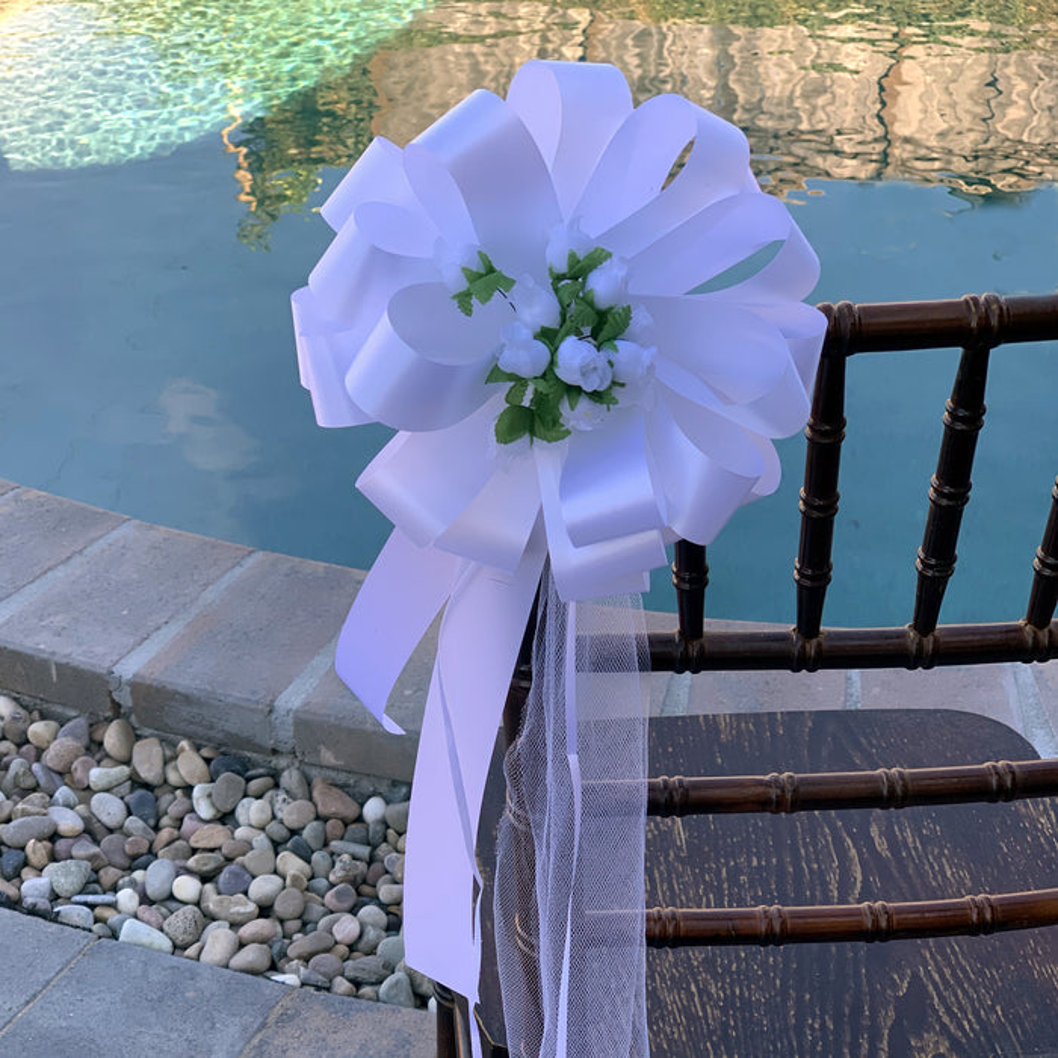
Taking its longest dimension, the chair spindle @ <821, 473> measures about fourteen centimetres.
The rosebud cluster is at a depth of sixty-six centimetres.
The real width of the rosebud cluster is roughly seven centimetres.
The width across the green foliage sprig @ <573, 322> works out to six centimetres.
